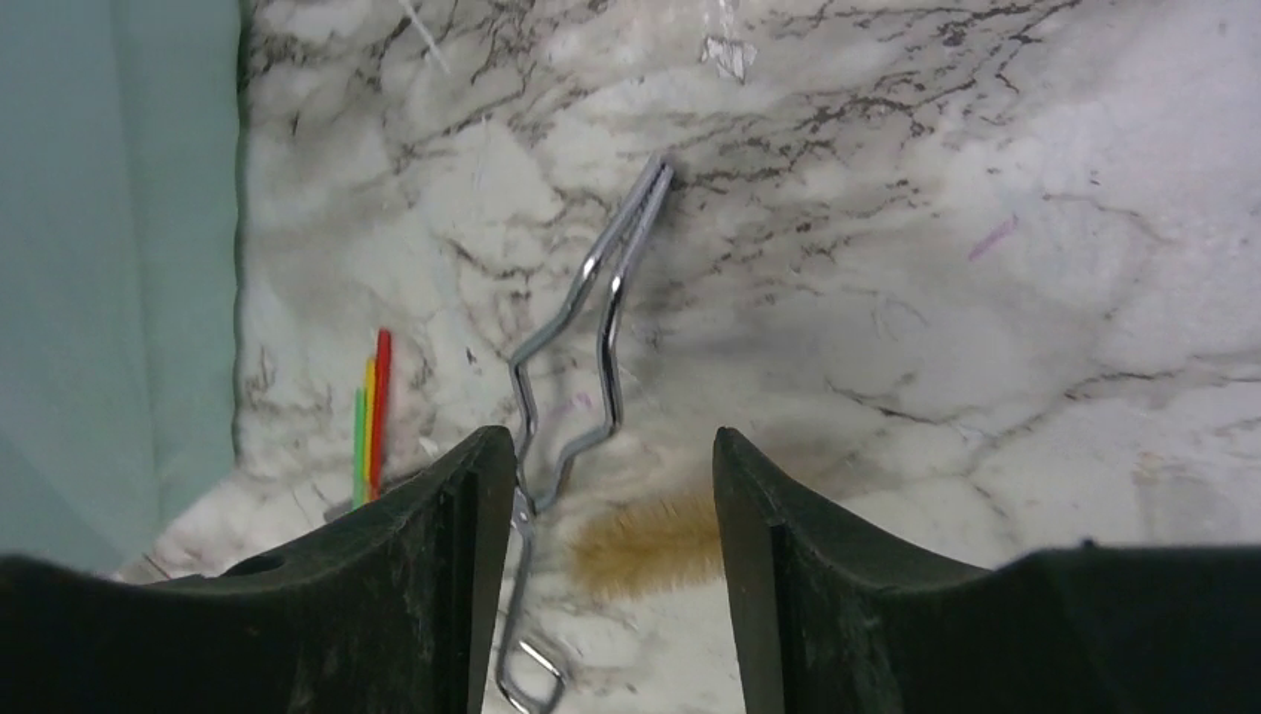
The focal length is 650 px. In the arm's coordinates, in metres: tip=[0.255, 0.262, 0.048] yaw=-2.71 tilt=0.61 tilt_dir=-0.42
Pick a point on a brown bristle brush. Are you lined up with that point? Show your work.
Brown bristle brush: at (646, 546)
Going straight down, the gripper lands at: (665, 384)
Gap right in the image ≈ -0.007 m
Gap up in the image ≈ -0.060 m
Image right, in the arm's axes = (cos(yaw), sin(yaw)) = (cos(-2.71), sin(-2.71)) = (-0.908, -0.418)
Image up, in the arm's axes = (-sin(yaw), cos(yaw)) = (0.418, -0.908)
Move = gap right × image right + gap up × image up = -0.007 × (-0.908, -0.418) + (-0.060) × (0.418, -0.908) = (-0.019, 0.057) m
New position = tip + move = (0.255, 0.262) + (-0.019, 0.057) = (0.236, 0.319) m
Distance to move = √((-0.019)² + 0.057²) = 0.060 m
Lined up (within 0.02 m)? 0.060 ≥ 0.02, so no
